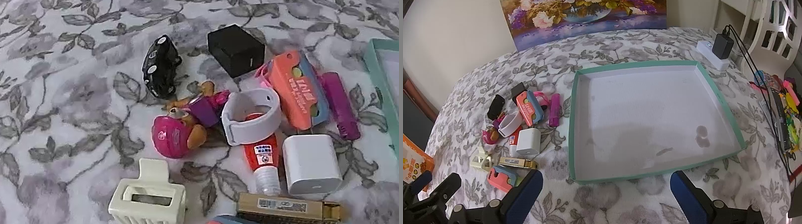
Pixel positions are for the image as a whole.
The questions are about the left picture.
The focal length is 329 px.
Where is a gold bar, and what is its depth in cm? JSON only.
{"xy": [289, 207], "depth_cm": 23.0}
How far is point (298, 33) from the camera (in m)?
0.364
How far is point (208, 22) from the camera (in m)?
0.382
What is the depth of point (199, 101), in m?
0.272
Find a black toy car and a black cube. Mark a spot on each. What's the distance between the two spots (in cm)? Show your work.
Black toy car: pixel (161, 65), depth ~ 31.3 cm
Black cube: pixel (235, 49), depth ~ 31.8 cm
Gap across the image ~ 7.5 cm
Depth gap = 31.8 - 31.3 = 0.5 cm
Distance = sqrt(gap across the image**2 + depth gap**2) = sqrt(7.5**2 + 0.5**2) = 7.5 cm
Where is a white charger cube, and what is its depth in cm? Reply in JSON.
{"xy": [310, 171], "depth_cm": 24.0}
